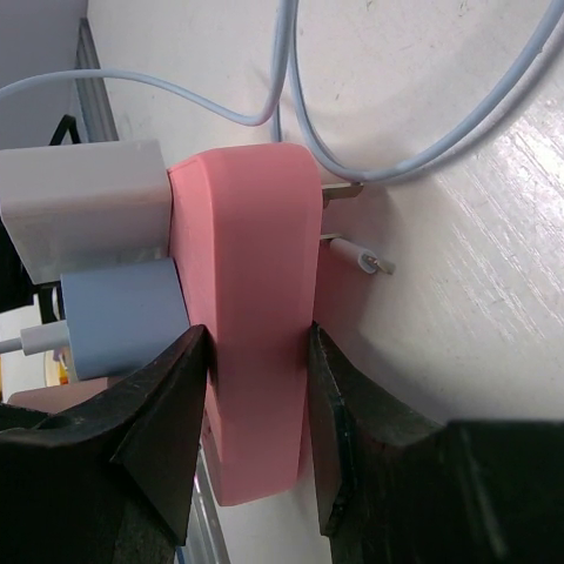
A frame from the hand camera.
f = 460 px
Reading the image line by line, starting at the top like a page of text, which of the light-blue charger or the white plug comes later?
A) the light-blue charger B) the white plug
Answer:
A) the light-blue charger
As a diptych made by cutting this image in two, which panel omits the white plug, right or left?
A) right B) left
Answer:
A) right
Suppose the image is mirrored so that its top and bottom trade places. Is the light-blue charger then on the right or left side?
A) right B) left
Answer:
B) left
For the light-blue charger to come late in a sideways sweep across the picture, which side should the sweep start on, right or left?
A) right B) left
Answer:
A) right
